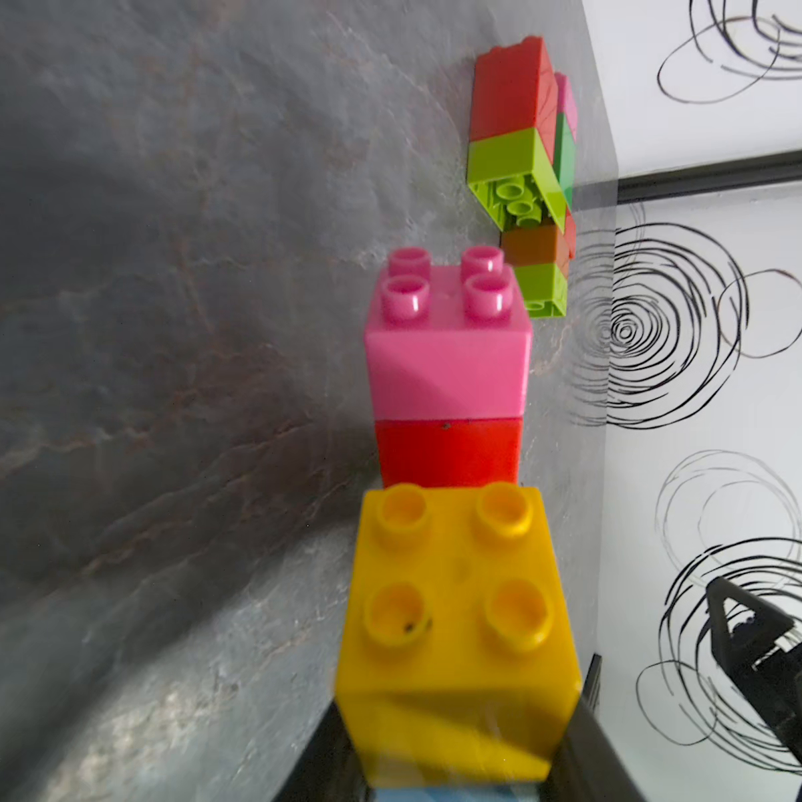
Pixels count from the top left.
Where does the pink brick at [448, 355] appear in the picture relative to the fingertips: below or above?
Above
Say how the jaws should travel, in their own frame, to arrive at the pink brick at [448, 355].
0 inches to the left, 2 inches up, 1 inch forward
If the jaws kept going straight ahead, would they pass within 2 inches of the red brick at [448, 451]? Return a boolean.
True
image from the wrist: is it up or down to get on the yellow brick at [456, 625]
Up
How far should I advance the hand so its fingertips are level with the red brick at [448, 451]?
1 inch
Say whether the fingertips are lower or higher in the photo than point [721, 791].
Higher
